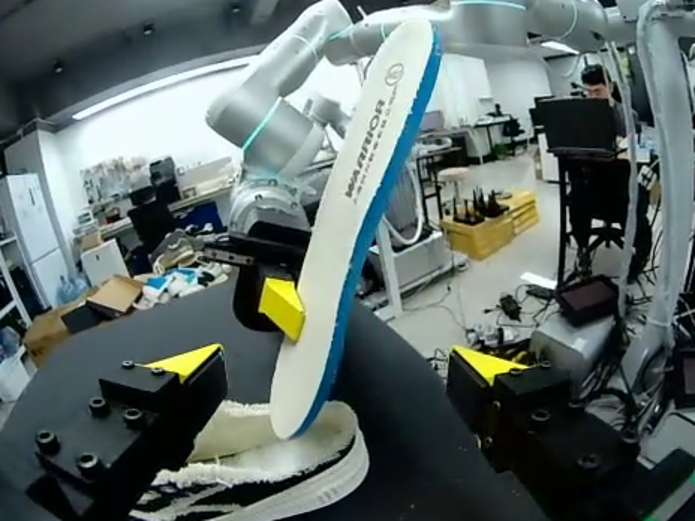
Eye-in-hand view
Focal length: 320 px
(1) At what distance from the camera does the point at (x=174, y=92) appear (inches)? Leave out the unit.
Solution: 144.8
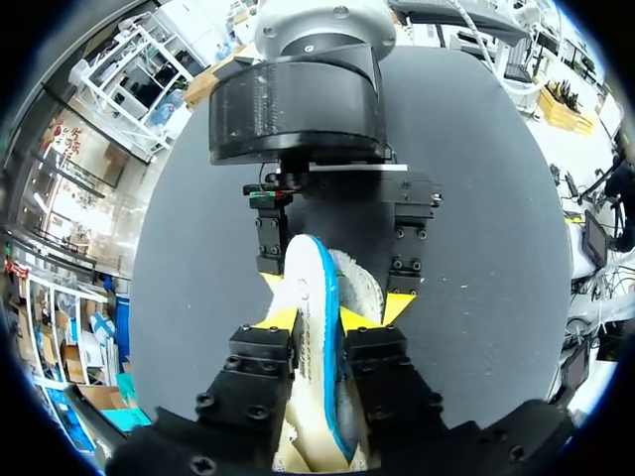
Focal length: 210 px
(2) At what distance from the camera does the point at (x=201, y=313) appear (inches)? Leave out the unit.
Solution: 8.4
